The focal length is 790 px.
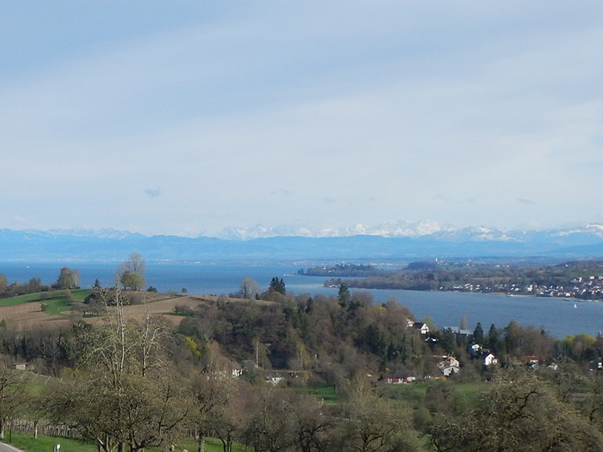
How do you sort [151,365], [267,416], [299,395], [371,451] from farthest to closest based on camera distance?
1. [299,395]
2. [267,416]
3. [371,451]
4. [151,365]

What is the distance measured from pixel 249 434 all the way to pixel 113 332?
22029 millimetres

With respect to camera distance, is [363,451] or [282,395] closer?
[363,451]

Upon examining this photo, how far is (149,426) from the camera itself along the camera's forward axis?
2943cm

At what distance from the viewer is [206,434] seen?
5519 centimetres

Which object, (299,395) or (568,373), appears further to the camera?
(299,395)

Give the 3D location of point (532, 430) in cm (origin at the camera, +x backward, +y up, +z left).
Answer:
(-3336, -812, -894)

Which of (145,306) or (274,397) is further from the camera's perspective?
(274,397)

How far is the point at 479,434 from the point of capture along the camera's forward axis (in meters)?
34.3

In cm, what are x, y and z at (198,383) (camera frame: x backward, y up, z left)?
(-4861, -981, 651)

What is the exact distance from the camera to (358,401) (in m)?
45.4

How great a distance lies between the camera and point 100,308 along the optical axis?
3900 centimetres

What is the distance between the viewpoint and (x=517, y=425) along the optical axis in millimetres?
33687

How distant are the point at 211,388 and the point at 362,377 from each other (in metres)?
36.2

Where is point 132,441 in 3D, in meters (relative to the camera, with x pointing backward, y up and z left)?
(-29.08, -8.16, 6.38)

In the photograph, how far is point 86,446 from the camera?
4375 cm

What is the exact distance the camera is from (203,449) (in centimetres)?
4876

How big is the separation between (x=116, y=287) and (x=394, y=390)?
143ft

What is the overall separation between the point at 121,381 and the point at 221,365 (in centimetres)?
4013

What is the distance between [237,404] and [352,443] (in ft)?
39.2

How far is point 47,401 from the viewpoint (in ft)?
134

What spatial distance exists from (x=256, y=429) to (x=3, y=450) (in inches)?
923

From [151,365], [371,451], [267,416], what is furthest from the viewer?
[267,416]
